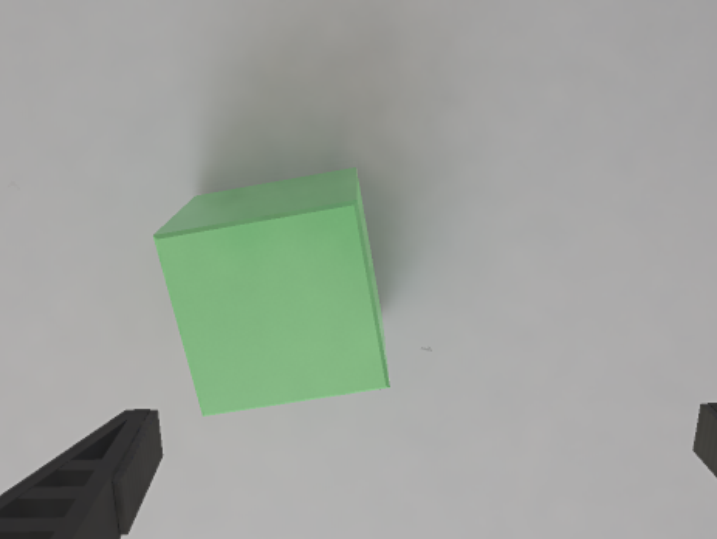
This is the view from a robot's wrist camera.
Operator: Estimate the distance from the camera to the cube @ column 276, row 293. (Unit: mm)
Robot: 166
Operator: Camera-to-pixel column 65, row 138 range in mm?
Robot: 202
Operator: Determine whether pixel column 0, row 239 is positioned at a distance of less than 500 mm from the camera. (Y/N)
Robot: Y.
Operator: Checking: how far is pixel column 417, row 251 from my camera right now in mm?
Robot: 213
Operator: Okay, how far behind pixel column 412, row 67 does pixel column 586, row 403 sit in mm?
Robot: 32
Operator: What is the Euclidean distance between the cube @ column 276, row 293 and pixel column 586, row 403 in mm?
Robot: 120
